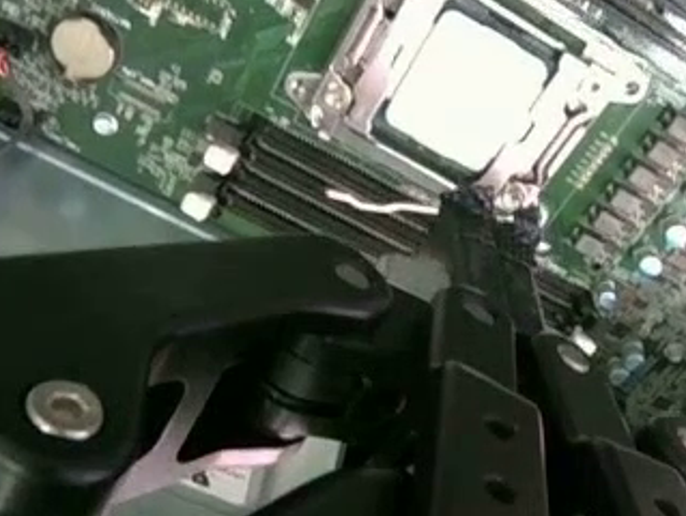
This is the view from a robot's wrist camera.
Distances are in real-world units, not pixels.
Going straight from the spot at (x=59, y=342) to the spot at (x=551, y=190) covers two hundred forty-one millimetres.
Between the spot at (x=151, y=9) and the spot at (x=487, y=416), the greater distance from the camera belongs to the spot at (x=151, y=9).
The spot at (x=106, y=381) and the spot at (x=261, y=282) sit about twenty-nine millimetres from each other.
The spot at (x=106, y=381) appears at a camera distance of seventy-nine millimetres.
